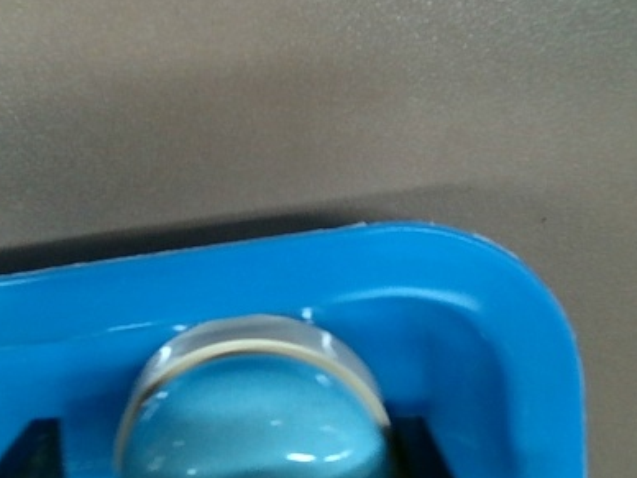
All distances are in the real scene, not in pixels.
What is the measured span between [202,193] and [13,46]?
52 mm

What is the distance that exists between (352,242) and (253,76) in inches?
1.86

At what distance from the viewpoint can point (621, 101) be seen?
0.477 ft

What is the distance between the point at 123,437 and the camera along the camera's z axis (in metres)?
0.134

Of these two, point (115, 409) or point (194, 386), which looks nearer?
point (194, 386)

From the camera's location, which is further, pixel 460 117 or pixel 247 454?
pixel 460 117

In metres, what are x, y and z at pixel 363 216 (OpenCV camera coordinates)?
(0.010, -0.005, 0.148)

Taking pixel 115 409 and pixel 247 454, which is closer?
pixel 247 454

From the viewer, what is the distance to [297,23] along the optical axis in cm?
13.5

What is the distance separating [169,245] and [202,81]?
0.126 feet

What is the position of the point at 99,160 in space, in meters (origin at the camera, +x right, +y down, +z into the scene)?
(-0.049, -0.018, 0.139)

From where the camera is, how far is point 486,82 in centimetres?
14.2

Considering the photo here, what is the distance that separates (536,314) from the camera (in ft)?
0.398

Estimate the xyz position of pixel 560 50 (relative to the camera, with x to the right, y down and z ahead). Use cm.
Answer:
(5.3, -4.2, 14.1)

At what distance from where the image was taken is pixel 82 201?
141mm

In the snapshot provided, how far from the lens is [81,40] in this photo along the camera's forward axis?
0.432ft

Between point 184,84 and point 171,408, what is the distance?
6.8 cm

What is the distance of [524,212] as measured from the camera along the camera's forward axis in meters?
0.151

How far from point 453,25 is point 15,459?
0.130 meters

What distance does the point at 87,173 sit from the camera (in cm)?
14.0

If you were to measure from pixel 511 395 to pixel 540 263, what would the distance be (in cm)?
4.0
